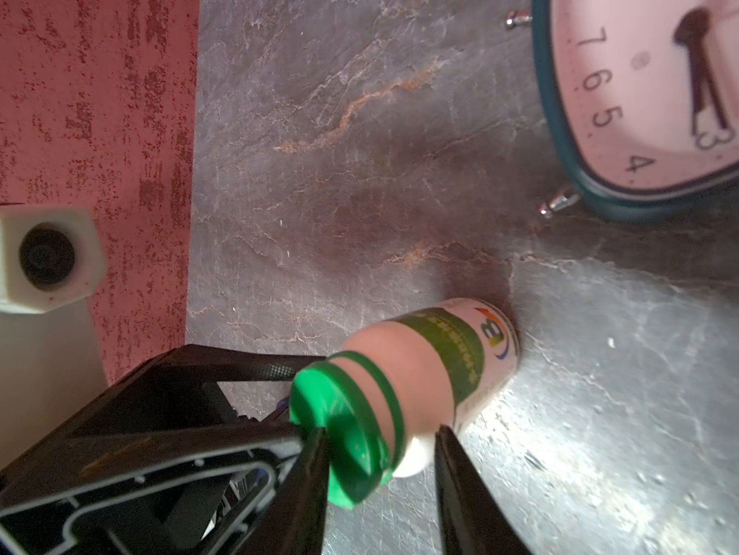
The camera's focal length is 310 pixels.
[request] Is the small white bottle within 0.04 meters of the gripper's fingertips in a straight line?
[reply] Yes
[request] Lateral avoidance of the green lid: which direction should the gripper move?
[reply] Right
